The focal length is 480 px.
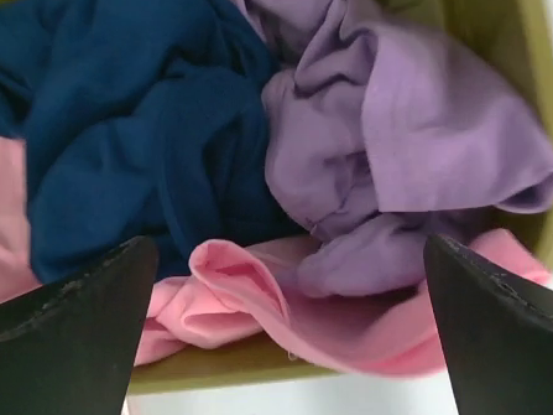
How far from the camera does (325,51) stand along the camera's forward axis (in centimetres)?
22.7

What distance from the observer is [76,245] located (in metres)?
0.25

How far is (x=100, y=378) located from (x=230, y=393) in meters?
0.31

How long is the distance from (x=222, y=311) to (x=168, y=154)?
79 millimetres

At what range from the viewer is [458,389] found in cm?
12.1

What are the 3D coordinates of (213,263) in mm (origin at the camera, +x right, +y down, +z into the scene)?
(-25, 21, 192)

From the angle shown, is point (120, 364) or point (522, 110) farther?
point (522, 110)

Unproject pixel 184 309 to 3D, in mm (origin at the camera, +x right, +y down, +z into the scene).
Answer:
(-41, 45, 219)

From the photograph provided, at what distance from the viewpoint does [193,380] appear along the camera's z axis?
0.22 meters

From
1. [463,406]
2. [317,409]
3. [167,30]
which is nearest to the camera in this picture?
[463,406]

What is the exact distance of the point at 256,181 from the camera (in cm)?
24.4

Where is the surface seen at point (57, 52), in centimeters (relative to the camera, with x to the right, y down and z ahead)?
(-11.9, -8.5, 26.3)

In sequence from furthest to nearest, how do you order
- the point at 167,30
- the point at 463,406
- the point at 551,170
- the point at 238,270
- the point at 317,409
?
the point at 317,409, the point at 167,30, the point at 238,270, the point at 551,170, the point at 463,406

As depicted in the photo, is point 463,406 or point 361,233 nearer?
point 463,406

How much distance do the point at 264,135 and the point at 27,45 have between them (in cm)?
17.1

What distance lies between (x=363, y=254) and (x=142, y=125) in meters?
0.12

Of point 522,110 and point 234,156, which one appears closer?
point 522,110

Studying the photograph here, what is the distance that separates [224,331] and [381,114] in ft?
0.39

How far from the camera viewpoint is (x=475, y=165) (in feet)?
0.57

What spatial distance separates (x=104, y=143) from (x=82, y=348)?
0.16 meters

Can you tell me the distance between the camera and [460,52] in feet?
0.67

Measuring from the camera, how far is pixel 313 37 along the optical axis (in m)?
0.23

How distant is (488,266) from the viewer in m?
0.11
